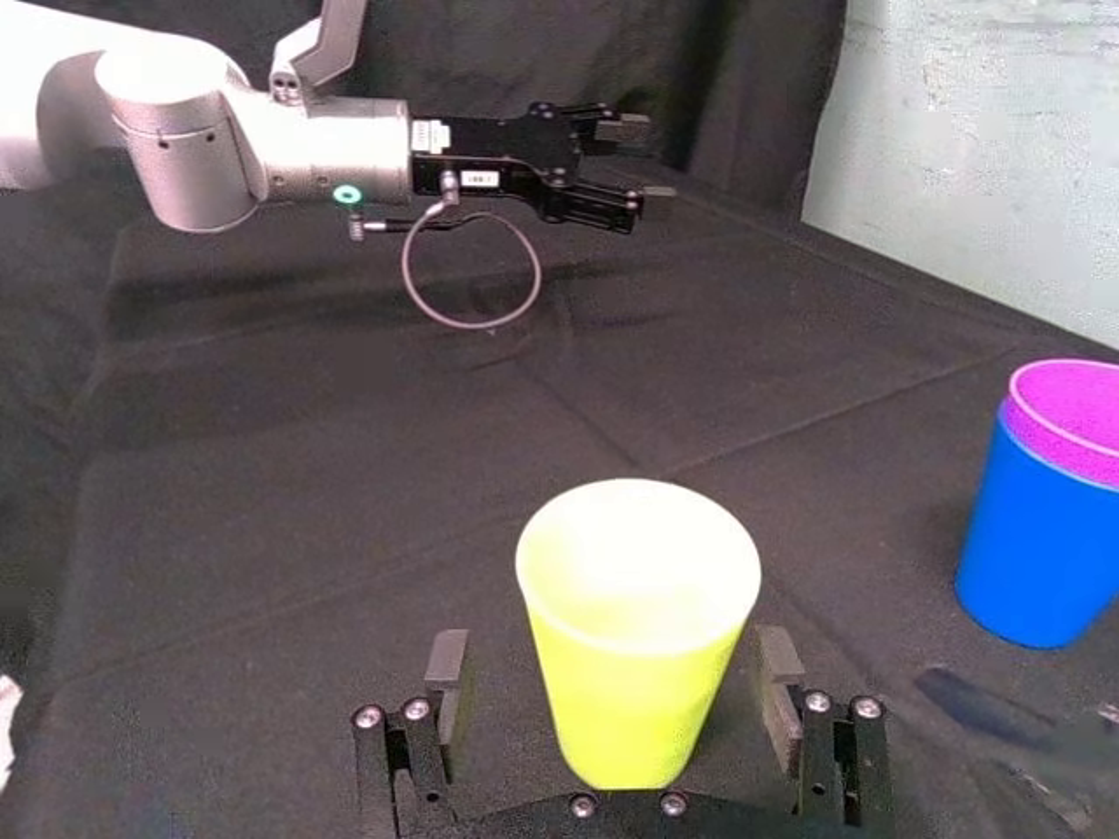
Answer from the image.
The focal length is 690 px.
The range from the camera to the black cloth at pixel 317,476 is 0.340 meters.
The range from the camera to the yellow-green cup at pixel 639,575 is 0.215 meters.
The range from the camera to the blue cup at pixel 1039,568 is 0.232 meters.
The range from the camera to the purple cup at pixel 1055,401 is 0.253 meters.
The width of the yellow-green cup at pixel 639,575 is 0.057 meters.
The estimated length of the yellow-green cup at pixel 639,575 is 0.087 meters.
